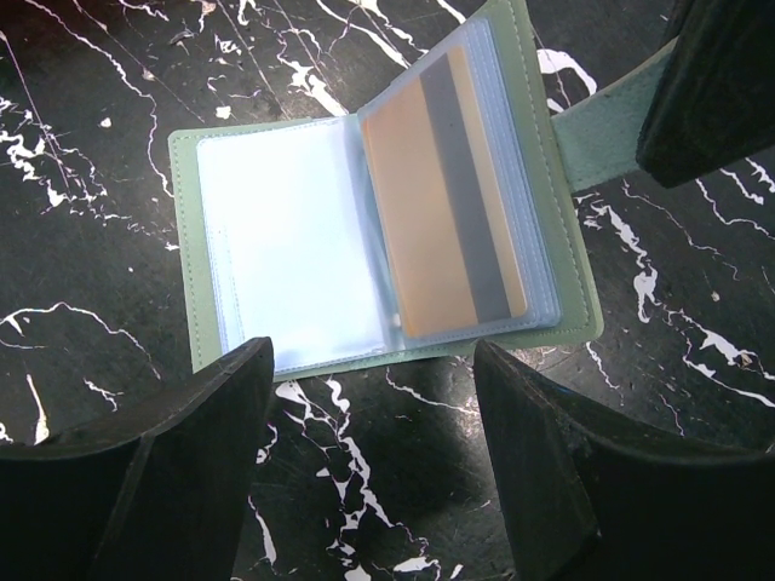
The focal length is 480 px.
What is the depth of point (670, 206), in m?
0.199
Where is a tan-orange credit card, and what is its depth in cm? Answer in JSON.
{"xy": [442, 214], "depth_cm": 15.6}
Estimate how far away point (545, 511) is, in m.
0.086
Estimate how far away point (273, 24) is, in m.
0.204
